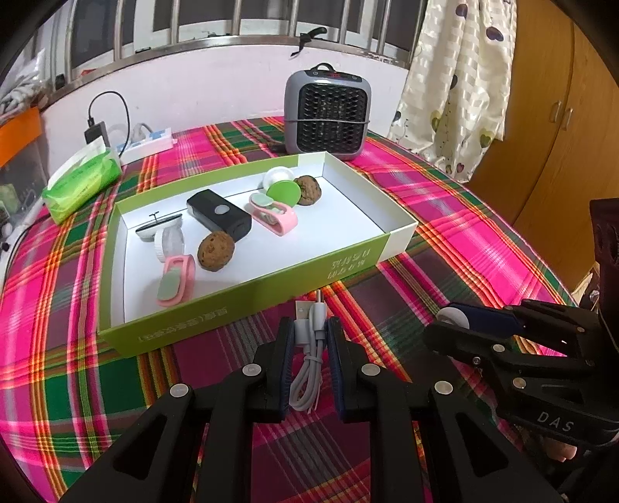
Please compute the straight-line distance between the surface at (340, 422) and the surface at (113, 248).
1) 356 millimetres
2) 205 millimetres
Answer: 2) 205 millimetres
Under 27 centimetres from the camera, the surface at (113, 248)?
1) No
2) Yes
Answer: 2) Yes
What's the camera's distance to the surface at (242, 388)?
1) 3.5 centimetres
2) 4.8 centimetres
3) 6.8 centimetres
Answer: 3) 6.8 centimetres
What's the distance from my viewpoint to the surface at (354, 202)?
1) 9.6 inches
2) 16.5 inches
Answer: 1) 9.6 inches
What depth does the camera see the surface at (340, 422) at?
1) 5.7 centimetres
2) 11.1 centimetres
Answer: 2) 11.1 centimetres
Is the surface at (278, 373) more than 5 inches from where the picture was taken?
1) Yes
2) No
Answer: 2) No
